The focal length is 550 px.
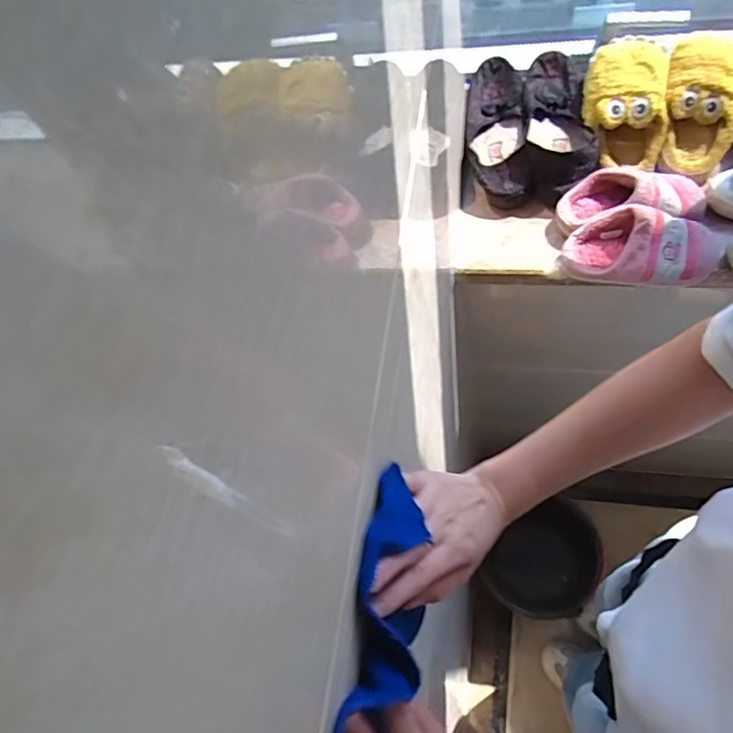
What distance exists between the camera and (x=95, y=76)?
101.2cm

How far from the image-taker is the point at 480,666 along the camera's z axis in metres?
1.181

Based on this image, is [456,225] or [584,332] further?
[584,332]

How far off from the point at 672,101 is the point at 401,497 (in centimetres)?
63.2

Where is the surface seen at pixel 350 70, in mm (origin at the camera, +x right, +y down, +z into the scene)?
(-20, -472, 893)

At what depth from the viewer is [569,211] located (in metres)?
0.692

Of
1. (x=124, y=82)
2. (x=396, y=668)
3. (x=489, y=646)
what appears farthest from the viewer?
(x=489, y=646)

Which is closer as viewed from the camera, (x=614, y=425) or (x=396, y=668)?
(x=396, y=668)

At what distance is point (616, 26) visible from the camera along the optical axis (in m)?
0.717

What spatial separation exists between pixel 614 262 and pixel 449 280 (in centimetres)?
20.6

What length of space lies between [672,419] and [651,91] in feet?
1.595

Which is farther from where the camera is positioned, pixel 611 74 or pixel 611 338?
pixel 611 338

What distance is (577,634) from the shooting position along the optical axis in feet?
3.803

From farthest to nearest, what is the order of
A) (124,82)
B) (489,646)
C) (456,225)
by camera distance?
(489,646)
(124,82)
(456,225)

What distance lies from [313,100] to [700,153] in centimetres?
53.1

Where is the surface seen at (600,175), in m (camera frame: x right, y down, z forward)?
(0.301, -0.243, 0.676)

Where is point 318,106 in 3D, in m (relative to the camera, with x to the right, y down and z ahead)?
(-0.063, -0.369, 0.799)

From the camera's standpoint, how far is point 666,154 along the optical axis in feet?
2.252

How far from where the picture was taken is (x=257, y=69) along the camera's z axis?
82.1cm

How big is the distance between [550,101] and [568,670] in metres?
1.051

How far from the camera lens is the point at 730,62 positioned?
0.659 metres

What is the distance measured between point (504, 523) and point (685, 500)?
3.416 feet

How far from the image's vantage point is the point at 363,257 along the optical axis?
763 mm
